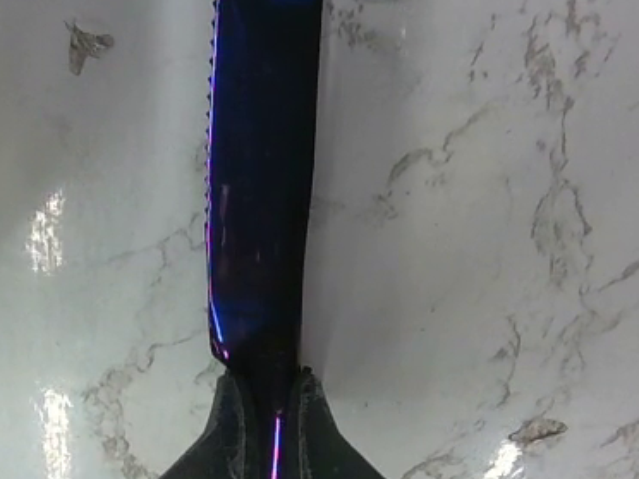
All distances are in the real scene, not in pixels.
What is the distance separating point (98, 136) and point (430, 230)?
6.5 cm

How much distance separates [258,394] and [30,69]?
0.07 meters

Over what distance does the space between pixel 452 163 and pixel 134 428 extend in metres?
0.09

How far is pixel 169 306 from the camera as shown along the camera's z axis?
0.14 m

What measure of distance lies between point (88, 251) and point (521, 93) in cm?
8.7

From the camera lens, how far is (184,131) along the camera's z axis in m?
0.12

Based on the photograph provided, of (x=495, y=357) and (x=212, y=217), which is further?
(x=495, y=357)

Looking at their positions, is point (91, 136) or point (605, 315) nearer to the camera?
point (91, 136)

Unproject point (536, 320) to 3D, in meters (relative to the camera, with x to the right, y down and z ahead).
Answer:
(0.046, 0.017, 0.144)

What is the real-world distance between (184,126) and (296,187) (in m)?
0.02

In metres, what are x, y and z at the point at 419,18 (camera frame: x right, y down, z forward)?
(0.017, -0.037, 0.116)

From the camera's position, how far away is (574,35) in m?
0.12

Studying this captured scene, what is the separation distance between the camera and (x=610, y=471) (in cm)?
16.5

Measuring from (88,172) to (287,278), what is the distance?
0.140 feet

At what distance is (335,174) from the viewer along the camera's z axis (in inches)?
5.03

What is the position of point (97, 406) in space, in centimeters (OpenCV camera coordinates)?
(-5.1, 3.8, 15.0)

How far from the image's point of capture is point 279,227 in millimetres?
127

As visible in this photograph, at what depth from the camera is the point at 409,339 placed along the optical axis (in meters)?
0.14

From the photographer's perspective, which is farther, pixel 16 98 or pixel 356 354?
pixel 356 354

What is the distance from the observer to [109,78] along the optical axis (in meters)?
0.12

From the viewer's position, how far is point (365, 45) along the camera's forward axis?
0.386ft
